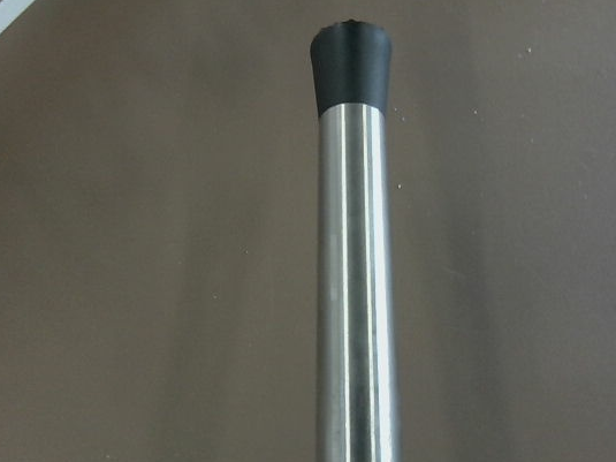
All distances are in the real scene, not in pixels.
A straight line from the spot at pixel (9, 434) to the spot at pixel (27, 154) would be 5.6 inches long.
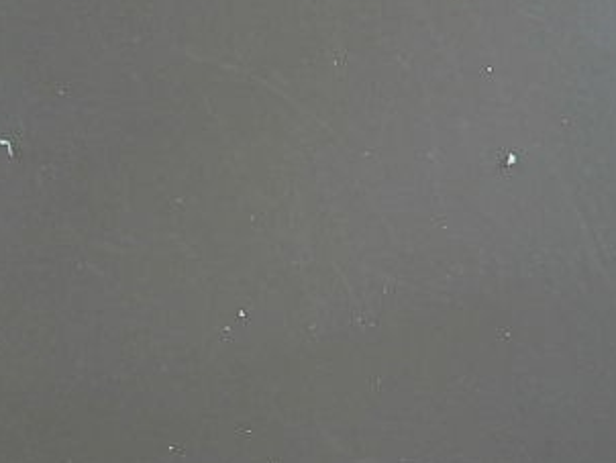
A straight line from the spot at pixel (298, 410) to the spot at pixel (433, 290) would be 2.4 inches long.
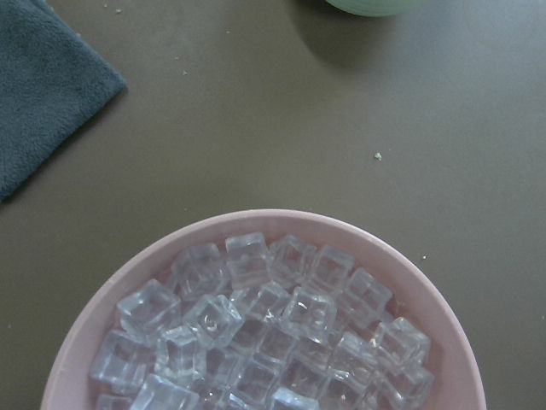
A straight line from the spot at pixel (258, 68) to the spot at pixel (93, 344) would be 8.5 inches long.
